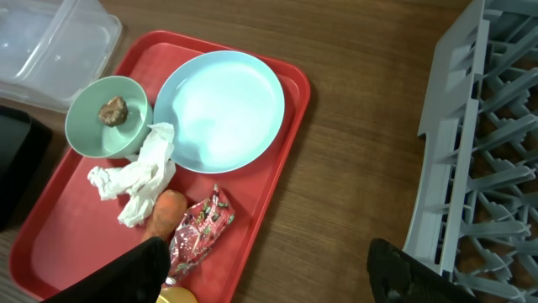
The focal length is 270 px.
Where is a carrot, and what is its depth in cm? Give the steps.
Location: (171, 205)
Opposite edges: (152, 213), (177, 224)
Size in the image = √((177 − 152)² + (224 − 213)²) = 27 px
True size ≈ 3.2 cm
Distance = focal length × true size / size in the image = 270 × 3.2 / 27 = 32.0 cm
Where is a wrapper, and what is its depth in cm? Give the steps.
Location: (208, 218)
Opposite edges: (179, 225), (210, 248)
Size in the image = √((210 − 179)² + (248 − 225)²) = 39 px
True size ≈ 4.7 cm
Distance = focal length × true size / size in the image = 270 × 4.7 / 39 = 32.5 cm
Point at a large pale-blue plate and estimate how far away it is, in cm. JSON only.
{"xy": [219, 103], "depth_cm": 39.6}
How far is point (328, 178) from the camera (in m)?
0.353
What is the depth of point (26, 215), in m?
0.384
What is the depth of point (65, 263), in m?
0.355
